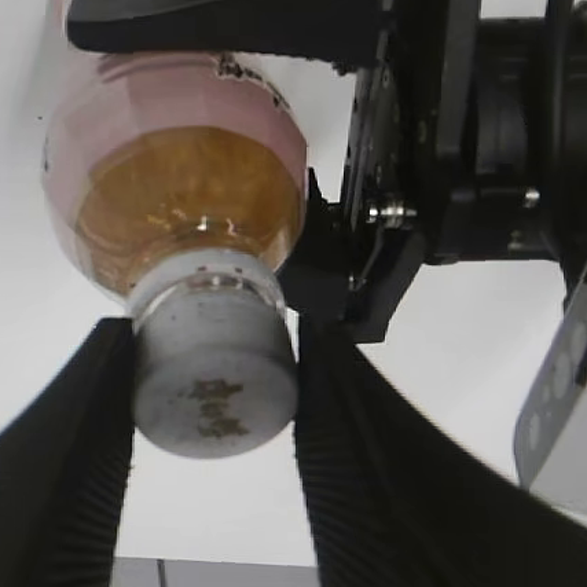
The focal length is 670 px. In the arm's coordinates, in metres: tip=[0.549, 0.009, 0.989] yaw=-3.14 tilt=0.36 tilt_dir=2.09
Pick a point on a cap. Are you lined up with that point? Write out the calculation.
Cap: at (215, 395)
Going straight down, the gripper lands at: (218, 373)
Offset right in the image ≈ -0.003 m
Offset up in the image ≈ 0.009 m (measured parallel to the ground, though from here the point appears below the landing spot)
Image right, in the arm's axes = (cos(yaw), sin(yaw)) = (cos(-3.14), sin(-3.14)) = (-1.000, -0.002)
Image up, in the arm's axes = (-sin(yaw), cos(yaw)) = (0.002, -1.000)
Move = offset right * image right + offset up * image up = -0.003 * (-1.000, -0.002) + 0.009 * (0.002, -1.000) = (0.003, -0.009) m
Goal = tip + move = (0.549, 0.009) + (0.003, -0.009) = (0.552, 0.000) m
Length of the move = sqrt(0.003^2 + (-0.009)^2) = 0.009 m
Lined up (within 0.02 m)? 0.009 < 0.02, so yes
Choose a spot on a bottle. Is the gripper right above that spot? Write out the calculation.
Bottle: at (182, 189)
Going straight down, the gripper lands at: (218, 373)
Offset right in the image ≈ -0.001 m
Offset up in the image ≈ 0.017 m
Image right, in the arm's axes = (cos(yaw), sin(yaw)) = (cos(-3.14), sin(-3.14)) = (-1.000, -0.002)
Image up, in the arm's axes = (-sin(yaw), cos(yaw)) = (0.002, -1.000)
Move = offset right * image right + offset up * image up = -0.001 * (-1.000, -0.002) + 0.017 * (0.002, -1.000) = (0.001, -0.017) m
Goal = tip + move = (0.549, 0.009) + (0.001, -0.017) = (0.550, -0.008) m
Length of the move = sqrt(0.001^2 + (-0.017)^2) = 0.017 m
Lined up (within 0.02 m)? 0.017 < 0.02, so yes
